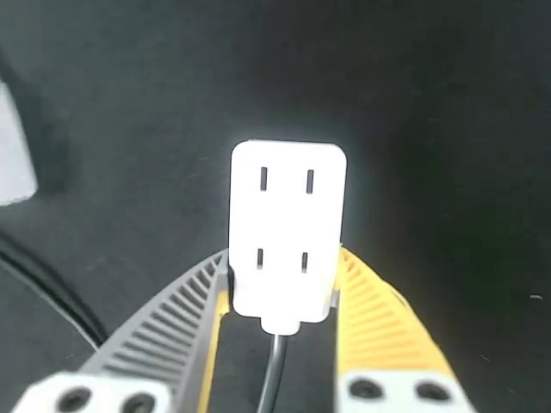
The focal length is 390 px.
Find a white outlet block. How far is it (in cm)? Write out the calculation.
Position in the image: (287, 232)
Endpoints: (281, 334), (289, 141)
Size in the image = sqrt((289 - 281)^2 + (334 - 141)^2) = 193 px
True size: about 6.0 cm
Depth = focal length * true size / size in the image = 390 * 6.0 / 193 = 12.1 cm
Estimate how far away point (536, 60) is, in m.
0.155
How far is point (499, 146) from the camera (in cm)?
16.4
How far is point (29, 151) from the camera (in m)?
0.171
